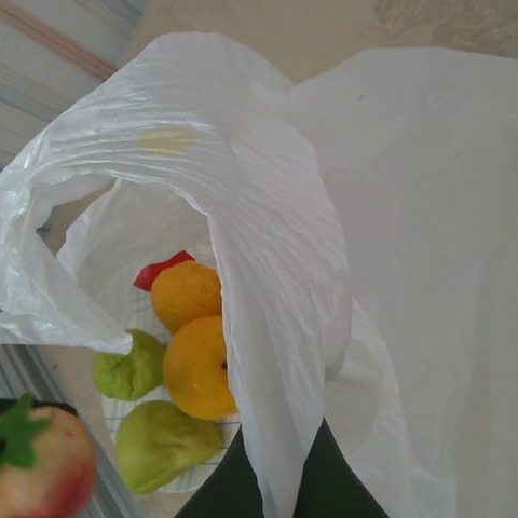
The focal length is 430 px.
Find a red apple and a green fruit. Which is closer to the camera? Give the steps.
Red apple: at (49, 485), depth ≈ 17.6 cm
Green fruit: at (161, 441), depth ≈ 34.3 cm
Compare the depths: 17.6 < 34.3
Answer: red apple
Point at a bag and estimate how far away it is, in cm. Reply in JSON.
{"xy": [408, 213], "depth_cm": 31.3}
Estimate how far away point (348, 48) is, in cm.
39.0
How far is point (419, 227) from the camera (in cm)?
30.6
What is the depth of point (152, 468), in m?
0.34
